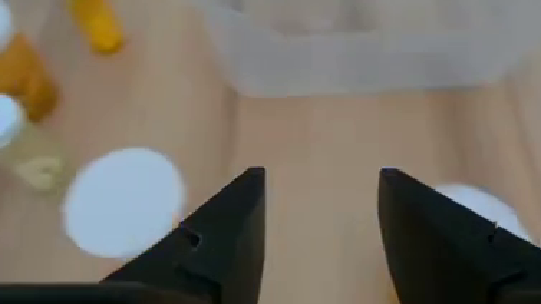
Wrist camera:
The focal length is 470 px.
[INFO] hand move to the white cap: 73 mm left, 40 mm down, 56 mm forward
